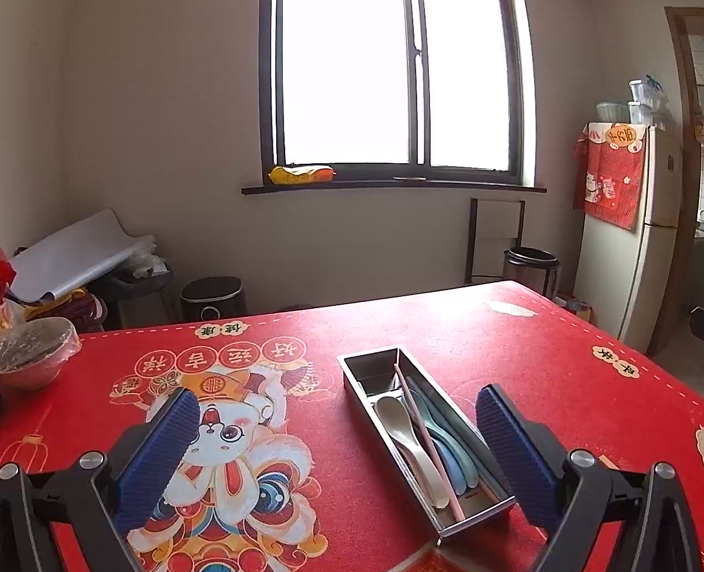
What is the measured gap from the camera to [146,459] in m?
0.07

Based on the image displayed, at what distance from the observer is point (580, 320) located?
61.5 cm

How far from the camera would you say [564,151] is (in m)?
1.62

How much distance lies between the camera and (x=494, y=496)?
10.43 inches

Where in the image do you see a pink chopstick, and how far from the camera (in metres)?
[426, 436], 0.331 metres

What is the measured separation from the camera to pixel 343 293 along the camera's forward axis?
1482 mm

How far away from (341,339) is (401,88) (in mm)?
1328

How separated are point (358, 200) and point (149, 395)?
113.4 cm

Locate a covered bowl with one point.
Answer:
(31, 354)

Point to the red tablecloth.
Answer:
(590, 393)

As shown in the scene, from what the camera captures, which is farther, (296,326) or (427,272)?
(427,272)

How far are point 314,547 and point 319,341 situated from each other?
36.6 cm

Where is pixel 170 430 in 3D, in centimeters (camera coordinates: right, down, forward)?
(-5.4, 4.3, 8.6)

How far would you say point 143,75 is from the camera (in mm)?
950

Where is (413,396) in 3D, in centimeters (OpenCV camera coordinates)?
(7.6, 13.4, 40.2)

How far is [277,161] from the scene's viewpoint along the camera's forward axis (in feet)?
4.38

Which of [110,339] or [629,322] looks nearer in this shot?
[110,339]

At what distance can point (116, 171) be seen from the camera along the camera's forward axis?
3.404ft

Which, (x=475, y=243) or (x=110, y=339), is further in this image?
(x=475, y=243)

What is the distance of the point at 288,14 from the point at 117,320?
4.579ft
